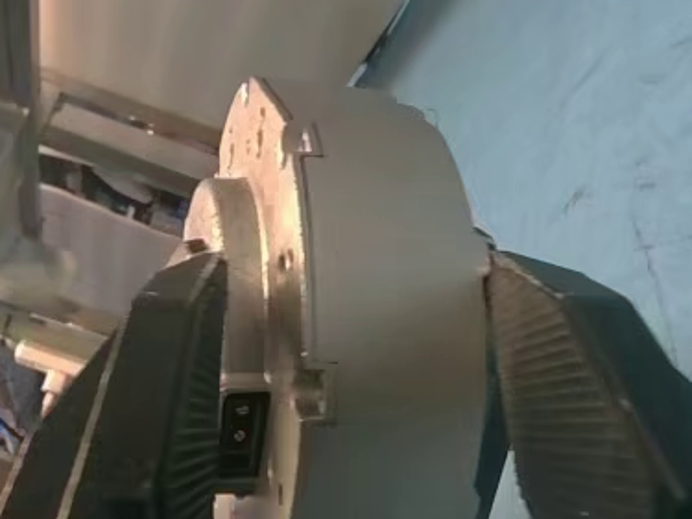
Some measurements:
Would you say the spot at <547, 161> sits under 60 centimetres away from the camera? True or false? True
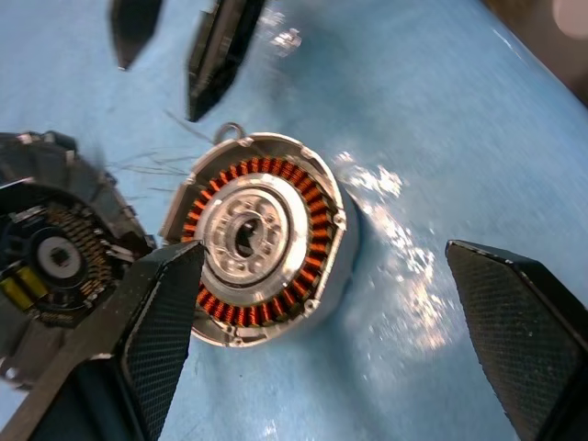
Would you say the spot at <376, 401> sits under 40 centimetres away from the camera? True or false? True
